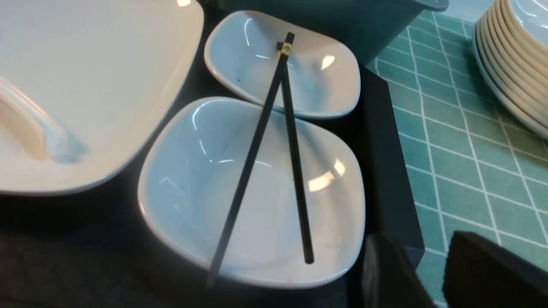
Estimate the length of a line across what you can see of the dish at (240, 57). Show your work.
Physical size ≈ 12.3 cm
Edge pixels: (207, 39), (358, 94)
Apparent size = √((358 - 207)² + (94 - 39)²) = 161 px
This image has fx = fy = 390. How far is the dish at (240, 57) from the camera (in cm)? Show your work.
Distance = focal length × physical size / apparent size = 390 × 12.3 / 161 = 29.8 cm
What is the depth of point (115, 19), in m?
0.318
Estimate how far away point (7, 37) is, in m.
0.267
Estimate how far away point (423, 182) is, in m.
0.316
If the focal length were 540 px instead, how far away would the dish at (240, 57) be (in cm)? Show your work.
Distance = focal length × physical size / apparent size = 540 × 12.3 / 161 = 41.3 cm
